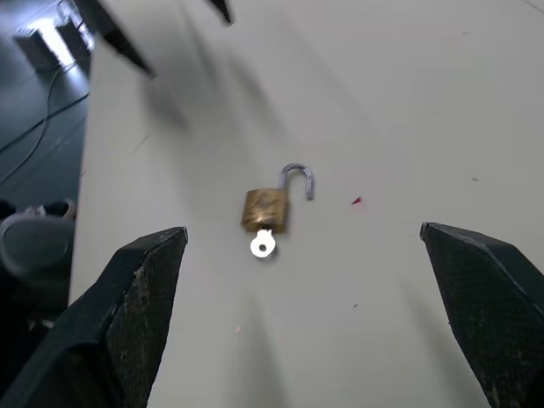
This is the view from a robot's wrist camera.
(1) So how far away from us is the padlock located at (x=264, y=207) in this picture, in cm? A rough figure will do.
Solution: Roughly 19 cm
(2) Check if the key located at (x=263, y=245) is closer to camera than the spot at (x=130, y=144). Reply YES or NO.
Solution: YES
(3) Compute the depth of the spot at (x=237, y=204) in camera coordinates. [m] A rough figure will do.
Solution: Roughly 0.20 m
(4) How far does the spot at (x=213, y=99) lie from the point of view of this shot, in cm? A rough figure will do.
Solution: Roughly 26 cm
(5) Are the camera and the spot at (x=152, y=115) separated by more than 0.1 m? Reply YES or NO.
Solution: YES
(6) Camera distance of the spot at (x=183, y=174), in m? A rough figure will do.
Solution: Roughly 0.22 m
